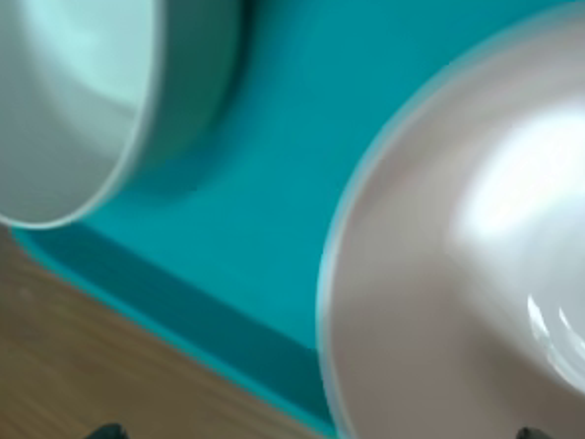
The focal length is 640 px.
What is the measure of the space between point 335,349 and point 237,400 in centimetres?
9.7

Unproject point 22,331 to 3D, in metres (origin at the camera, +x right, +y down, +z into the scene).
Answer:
(-0.119, 0.050, 0.286)

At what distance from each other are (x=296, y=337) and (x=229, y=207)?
1.79 inches

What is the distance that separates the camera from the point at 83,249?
0.777ft

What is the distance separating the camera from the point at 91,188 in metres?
0.21

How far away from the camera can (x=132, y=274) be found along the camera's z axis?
0.23 metres

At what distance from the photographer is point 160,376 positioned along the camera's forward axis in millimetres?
242

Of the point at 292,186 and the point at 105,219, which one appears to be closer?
the point at 292,186

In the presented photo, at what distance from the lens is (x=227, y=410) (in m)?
0.23

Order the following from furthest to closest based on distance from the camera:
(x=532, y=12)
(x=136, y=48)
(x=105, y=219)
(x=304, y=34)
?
(x=105, y=219), (x=136, y=48), (x=304, y=34), (x=532, y=12)

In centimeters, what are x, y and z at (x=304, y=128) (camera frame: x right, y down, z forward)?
(0.4, -2.5, 17.9)

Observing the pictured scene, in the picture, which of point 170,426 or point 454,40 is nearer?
point 454,40

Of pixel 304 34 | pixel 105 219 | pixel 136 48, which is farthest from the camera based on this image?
pixel 105 219

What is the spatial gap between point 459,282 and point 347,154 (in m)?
0.05

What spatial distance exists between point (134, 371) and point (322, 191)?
11.8 cm

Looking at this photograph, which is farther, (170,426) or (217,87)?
(170,426)

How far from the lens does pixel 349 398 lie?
0.14 m

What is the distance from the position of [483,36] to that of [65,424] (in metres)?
0.24

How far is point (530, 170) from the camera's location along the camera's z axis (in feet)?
0.47

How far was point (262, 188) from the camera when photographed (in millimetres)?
192

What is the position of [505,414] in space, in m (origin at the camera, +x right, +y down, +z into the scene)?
(0.050, 0.046, 0.147)

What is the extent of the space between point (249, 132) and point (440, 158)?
0.211 feet

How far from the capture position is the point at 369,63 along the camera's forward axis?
16.5cm
